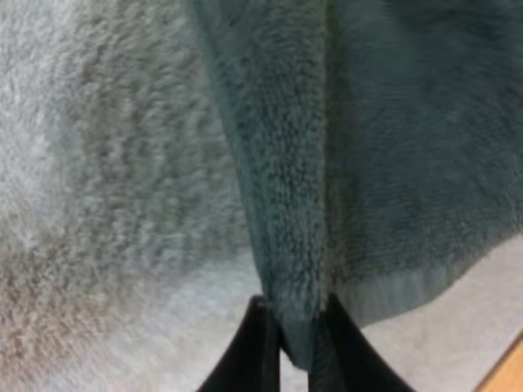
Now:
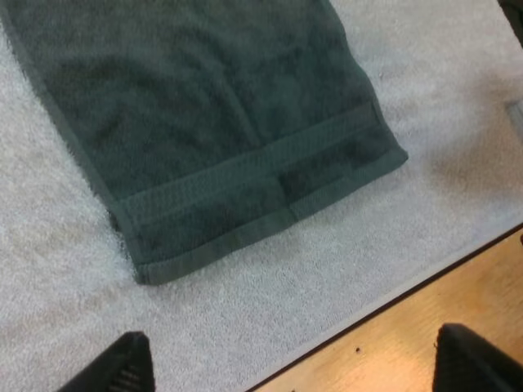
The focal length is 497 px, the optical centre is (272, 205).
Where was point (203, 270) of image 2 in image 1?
out of view
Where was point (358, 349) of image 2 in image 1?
out of view
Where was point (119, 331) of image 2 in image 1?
out of view
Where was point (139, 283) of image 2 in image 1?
out of view
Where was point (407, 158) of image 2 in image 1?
out of view
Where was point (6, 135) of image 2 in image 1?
out of view
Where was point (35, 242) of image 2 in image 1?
out of view
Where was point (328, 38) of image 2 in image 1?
out of view
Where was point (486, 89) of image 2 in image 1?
out of view
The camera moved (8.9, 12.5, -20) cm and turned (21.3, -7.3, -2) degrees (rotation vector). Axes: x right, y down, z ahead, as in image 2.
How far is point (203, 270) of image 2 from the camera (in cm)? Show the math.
In image 1: out of view, so can't triangulate
Estimated depth ≈ 37.1 cm
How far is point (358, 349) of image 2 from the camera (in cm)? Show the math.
In image 1: out of view, so can't triangulate
Estimated depth ≈ 41.0 cm
